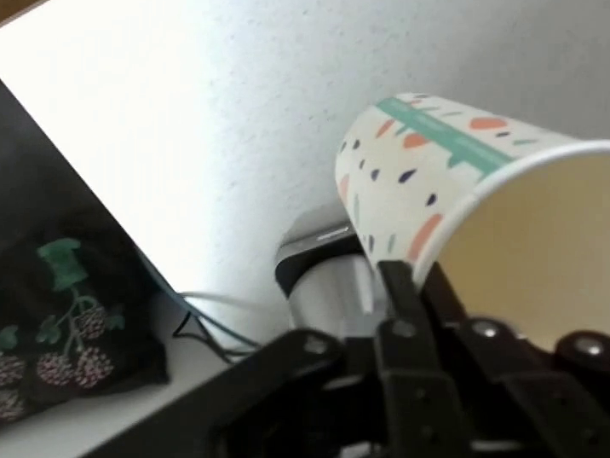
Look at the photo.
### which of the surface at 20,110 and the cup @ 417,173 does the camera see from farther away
surface at 20,110

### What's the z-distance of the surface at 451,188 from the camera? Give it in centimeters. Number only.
16.3

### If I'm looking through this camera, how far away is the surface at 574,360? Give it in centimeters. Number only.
12.1

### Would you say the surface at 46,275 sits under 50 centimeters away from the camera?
no

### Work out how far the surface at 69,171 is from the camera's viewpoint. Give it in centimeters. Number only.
113.4

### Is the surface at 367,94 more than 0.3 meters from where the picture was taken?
yes

